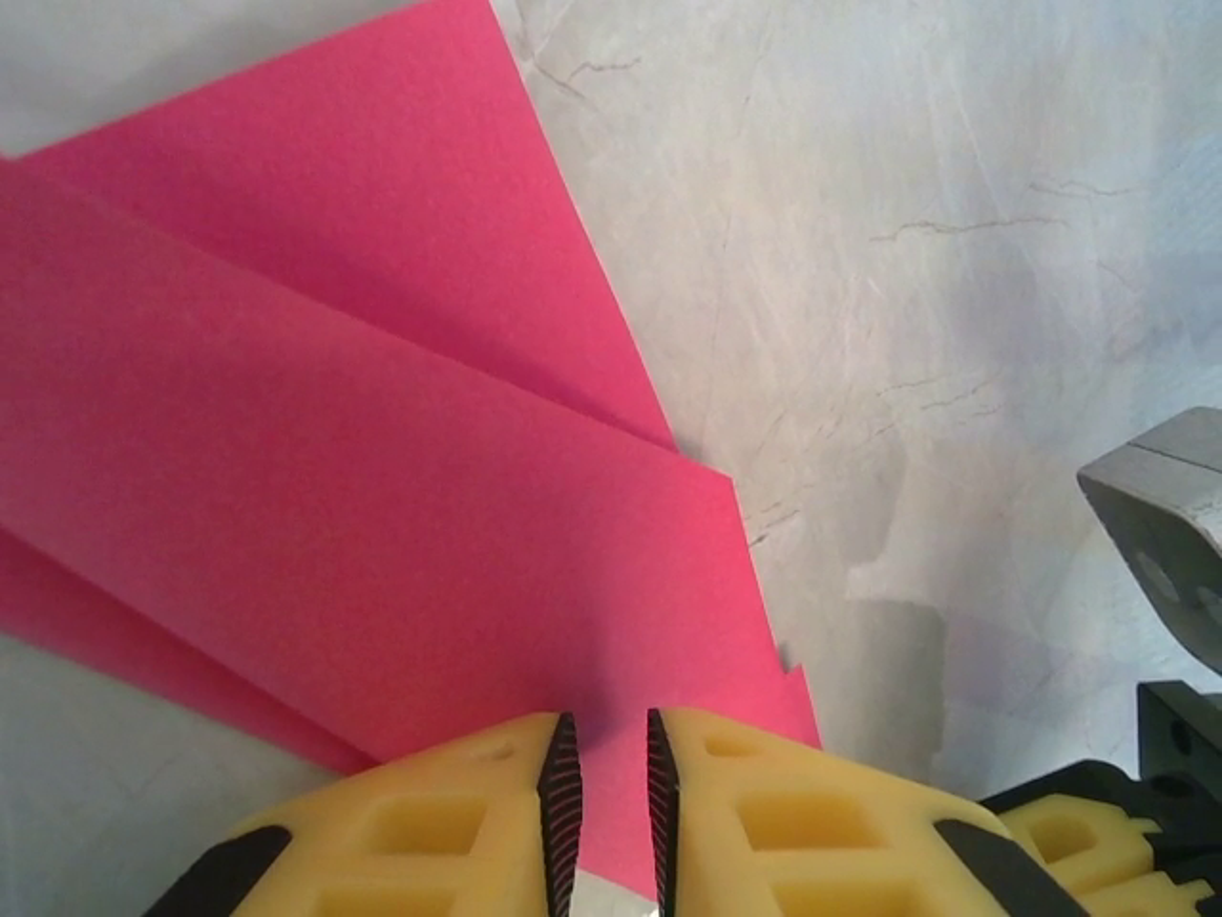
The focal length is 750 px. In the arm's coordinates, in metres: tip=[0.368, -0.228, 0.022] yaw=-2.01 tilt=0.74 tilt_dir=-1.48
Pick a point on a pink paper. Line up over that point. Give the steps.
Pink paper: at (417, 549)
Spot straight below the gripper: (586, 732)
Gap right in the picture ≈ -0.023 m
Gap up in the picture ≈ 0.027 m
Picture right, in the arm's axes = (cos(yaw), sin(yaw)) = (cos(-2.01), sin(-2.01)) = (-0.425, -0.905)
Picture up, in the arm's axes = (-sin(yaw), cos(yaw)) = (0.905, -0.425)
Move = gap right × picture right + gap up × picture up = -0.023 × (-0.425, -0.905) + 0.027 × (0.905, -0.425) = (0.034, 0.009) m
Goal = tip + move = (0.368, -0.228) + (0.034, 0.009) = (0.402, -0.219) m
Distance to move = √(0.034² + 0.009²) = 0.035 m
Lined up already (within 0.02 m)? 0.035 ≥ 0.02, so no
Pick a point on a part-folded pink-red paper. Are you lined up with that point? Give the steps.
Part-folded pink-red paper: at (346, 486)
Spot straight below the gripper: (586, 732)
Gap right in the picture ≈ -0.030 m
Gap up in the picture ≈ 0.035 m
Picture right, in the arm's axes = (cos(yaw), sin(yaw)) = (cos(-2.01), sin(-2.01)) = (-0.425, -0.905)
Picture up, in the arm's axes = (-sin(yaw), cos(yaw)) = (0.905, -0.425)
Move = gap right × picture right + gap up × picture up = -0.030 × (-0.425, -0.905) + 0.035 × (0.905, -0.425) = (0.044, 0.012) m
Goal = tip + move = (0.368, -0.228) + (0.044, 0.012) = (0.412, -0.216) m
Distance to move = √(0.044² + 0.012²) = 0.046 m
Lined up (within 0.02 m)? 0.046 ≥ 0.02, so no
